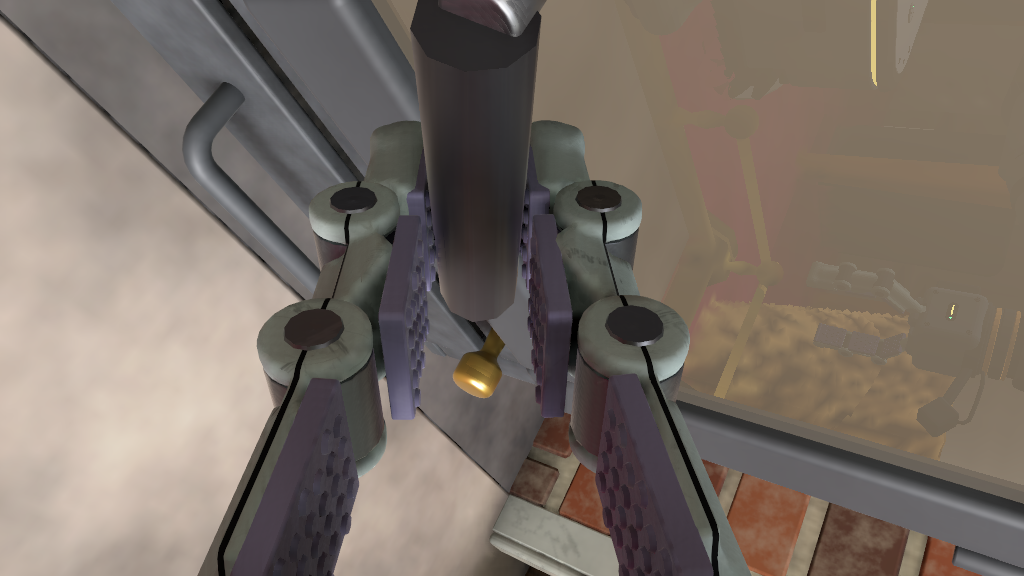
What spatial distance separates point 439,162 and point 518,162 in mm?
12

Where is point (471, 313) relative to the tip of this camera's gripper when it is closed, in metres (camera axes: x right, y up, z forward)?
(-0.002, -0.019, 0.014)

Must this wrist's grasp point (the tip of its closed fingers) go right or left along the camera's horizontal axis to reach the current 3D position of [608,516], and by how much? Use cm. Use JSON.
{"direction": "right", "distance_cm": 1.9}

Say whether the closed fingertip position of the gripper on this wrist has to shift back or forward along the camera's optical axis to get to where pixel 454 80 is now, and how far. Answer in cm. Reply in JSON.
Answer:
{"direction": "back", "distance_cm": 4.8}

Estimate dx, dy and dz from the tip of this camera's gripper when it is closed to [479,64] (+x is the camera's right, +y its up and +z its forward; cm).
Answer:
(0.2, 1.4, -4.9)

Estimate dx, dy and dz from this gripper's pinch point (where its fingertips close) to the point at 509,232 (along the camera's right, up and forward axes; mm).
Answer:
(6, -4, -11)

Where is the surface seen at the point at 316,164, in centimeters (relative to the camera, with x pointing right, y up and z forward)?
(-7.9, 5.0, 29.4)

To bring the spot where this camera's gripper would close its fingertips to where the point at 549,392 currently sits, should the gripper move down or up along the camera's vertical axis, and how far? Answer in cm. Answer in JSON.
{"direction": "down", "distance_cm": 3.0}

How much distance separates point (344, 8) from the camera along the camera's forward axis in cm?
17.1

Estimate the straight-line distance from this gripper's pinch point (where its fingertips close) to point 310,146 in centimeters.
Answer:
16.6

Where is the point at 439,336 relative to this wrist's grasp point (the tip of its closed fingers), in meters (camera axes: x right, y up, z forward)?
(-0.035, -0.041, 0.275)

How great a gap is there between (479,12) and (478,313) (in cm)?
7.4

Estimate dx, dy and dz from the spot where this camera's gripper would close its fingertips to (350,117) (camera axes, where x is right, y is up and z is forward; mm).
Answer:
(-41, 36, 73)

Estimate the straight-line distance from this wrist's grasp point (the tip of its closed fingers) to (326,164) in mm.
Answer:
170

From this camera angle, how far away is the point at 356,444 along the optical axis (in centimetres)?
10.2

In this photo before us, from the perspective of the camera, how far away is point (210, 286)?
410mm

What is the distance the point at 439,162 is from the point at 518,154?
0.039 ft

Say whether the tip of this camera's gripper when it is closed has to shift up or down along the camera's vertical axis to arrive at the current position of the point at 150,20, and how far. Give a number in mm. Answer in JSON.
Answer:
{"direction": "up", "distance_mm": 81}

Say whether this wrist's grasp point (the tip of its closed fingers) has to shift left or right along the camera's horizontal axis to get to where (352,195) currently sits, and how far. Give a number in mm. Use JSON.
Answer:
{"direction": "left", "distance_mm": 20}

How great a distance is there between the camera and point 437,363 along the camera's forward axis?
23.57 inches
